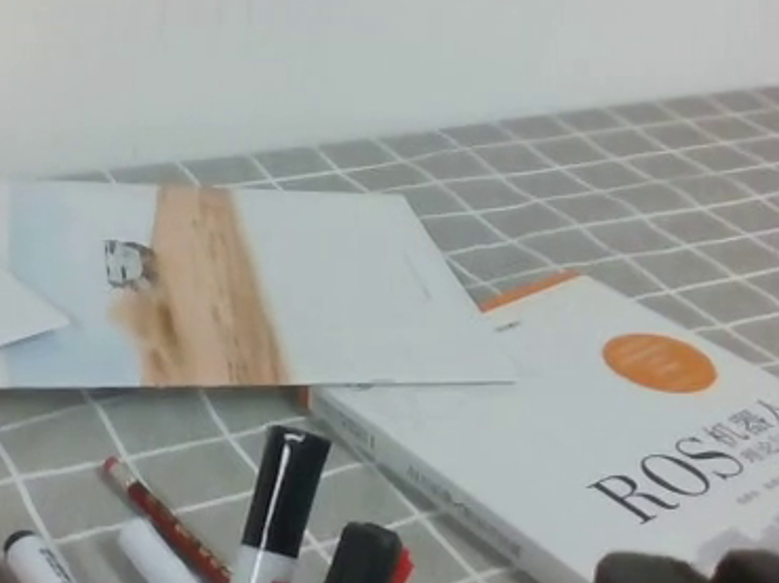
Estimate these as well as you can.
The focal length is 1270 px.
[request] Depth-wise, which is further back, the black cap at pixel (295,455) or the white marker at pixel (146,550)? Return JSON.
[reply] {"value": "white marker"}
[request] Can you measure the white marker at pixel (146,550) to the black cap at pixel (295,455)? I need it in m. Return JSON.
[reply] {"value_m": 0.172}
[request] Please work out how wide the black cap at pixel (295,455) is. I need it in m. Return JSON.
[reply] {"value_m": 0.015}
[request] how long is the black cap at pixel (295,455)
I need it in m. Return JSON.
[reply] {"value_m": 0.031}
